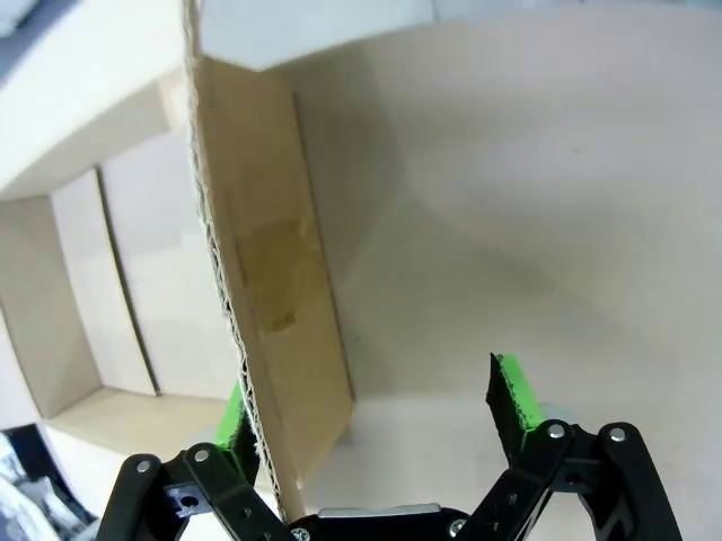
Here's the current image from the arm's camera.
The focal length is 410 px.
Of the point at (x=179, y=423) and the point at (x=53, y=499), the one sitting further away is the point at (x=53, y=499).
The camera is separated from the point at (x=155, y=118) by 259 mm.
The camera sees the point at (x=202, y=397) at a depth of 368 mm.
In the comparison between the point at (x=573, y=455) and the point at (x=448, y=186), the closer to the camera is the point at (x=573, y=455).
